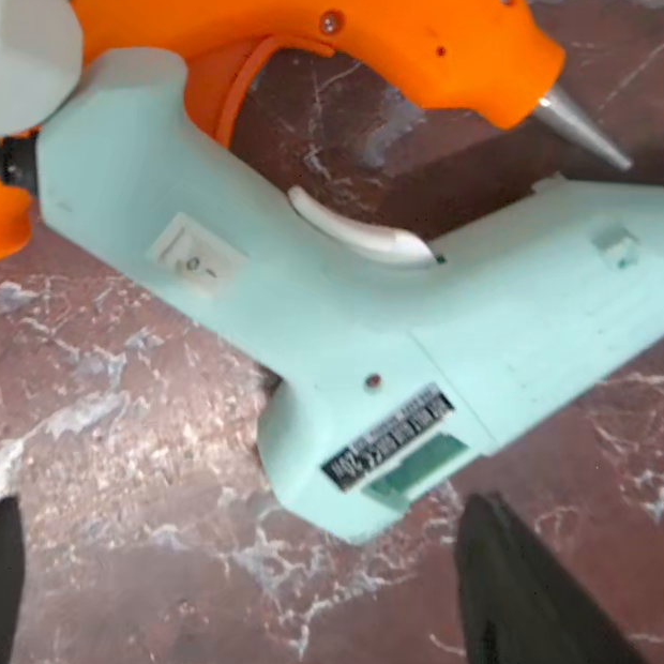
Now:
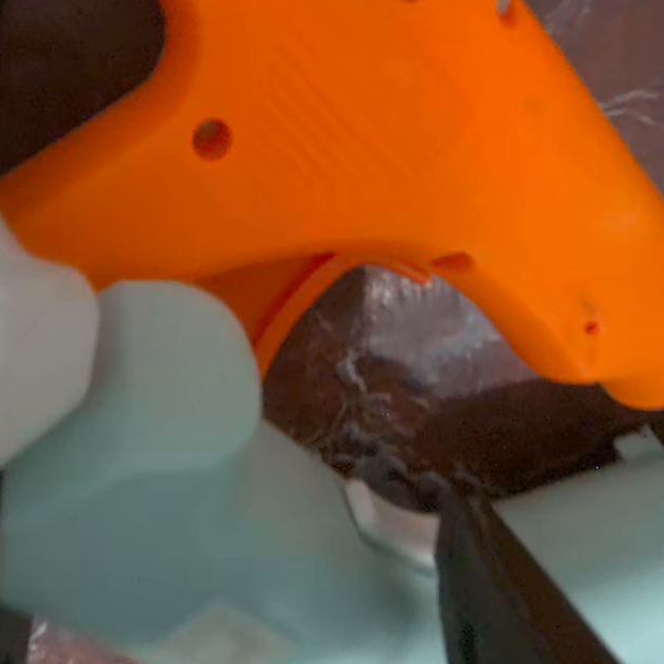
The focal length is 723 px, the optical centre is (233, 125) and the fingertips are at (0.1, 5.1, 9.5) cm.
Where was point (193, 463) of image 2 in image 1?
[143, 109]
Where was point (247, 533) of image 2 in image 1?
[192, 176]
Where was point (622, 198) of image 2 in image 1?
out of view
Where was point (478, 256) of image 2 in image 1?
[345, 9]
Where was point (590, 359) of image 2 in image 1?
[446, 76]
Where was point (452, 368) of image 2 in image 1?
[393, 151]
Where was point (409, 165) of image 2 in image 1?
out of view
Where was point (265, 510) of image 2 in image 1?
[201, 163]
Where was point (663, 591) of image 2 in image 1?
[547, 257]
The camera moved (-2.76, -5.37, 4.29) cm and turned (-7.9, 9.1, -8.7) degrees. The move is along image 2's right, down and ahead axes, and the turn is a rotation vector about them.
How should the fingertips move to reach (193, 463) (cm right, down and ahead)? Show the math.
In image 1: (143, 109)
Lens distortion: small
With the camera's turn undone = (143, 109) rotated by (7.9, -9.1, 8.7) degrees = (33, -17)
Parallax in y = -17 - 463 = -480 px
Pixels from centre = -17 - 125 = -142 px
Depth = (focal length × move down - pixels from centre × move ahead) / parallax = (723 × (-5.37) - (-142) × 4.29) / (-480) = (-3882.51 - (-609.18)) / (-480) = -3273.33 / (-480) = 6.8 cm
Right of the camera ≈ -0.4 cm
Down from the camera ≈ 3.0 cm
From the fingertips = (right, down, depth) - fingertips = (-0.4, 3.0, 6.8) - (0.1, 5.1, 9.5) = (-0.5, -2.1, -2.7) cm
Between the fingers? no
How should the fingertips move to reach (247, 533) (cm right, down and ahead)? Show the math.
In image 1: (192, 176)
Lens distortion: small
With the camera's turn undone = (192, 176) rotated by (7.9, -9.1, 8.7) degrees = (75, 61)
Parallax in y = 61 - 533 = -472 px
Pixels from centre = 61 - 125 = -64 px
Depth = (focal length × move down - pixels from centre × move ahead) / parallax = (723 × (-5.37) - (-64) × 4.29) / (-472) = (-3882.51 - (-274.56)) / (-472) = -3607.95 / (-472) = 7.6 cm
Right of the camera ≈ 0.2 cm
Down from the camera ≈ 4.0 cm
From the fingertips = (right, down, depth) - fingertips = (0.2, 4.0, 7.6) - (0.1, 5.1, 9.5) = (0.1, -1.1, -1.9) cm
Between the fingers? maybe
